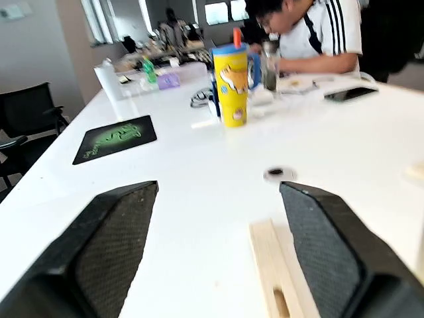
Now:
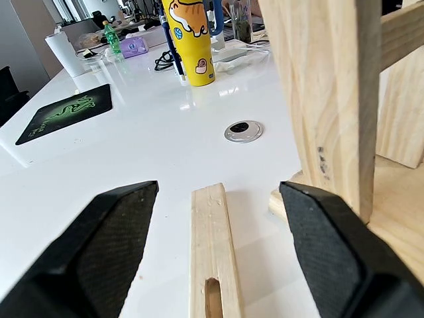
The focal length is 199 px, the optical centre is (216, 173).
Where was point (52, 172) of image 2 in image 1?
hidden
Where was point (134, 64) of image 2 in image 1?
[168, 96]
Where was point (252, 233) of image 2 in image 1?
hidden
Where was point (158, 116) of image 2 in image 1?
[201, 151]
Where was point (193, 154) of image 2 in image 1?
[239, 190]
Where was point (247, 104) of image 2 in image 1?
[279, 150]
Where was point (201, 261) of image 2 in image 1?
[266, 276]
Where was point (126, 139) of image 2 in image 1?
[178, 169]
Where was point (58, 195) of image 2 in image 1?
hidden
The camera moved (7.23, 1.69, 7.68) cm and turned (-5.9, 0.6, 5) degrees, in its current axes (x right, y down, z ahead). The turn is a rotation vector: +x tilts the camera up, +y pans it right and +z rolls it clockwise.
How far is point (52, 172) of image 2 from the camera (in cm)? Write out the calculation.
Match in image 1: hidden, so can't triangulate
Estimated depth ~ 33.7 cm
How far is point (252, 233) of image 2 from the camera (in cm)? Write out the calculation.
Match in image 1: hidden, so can't triangulate
Estimated depth ~ 18.1 cm
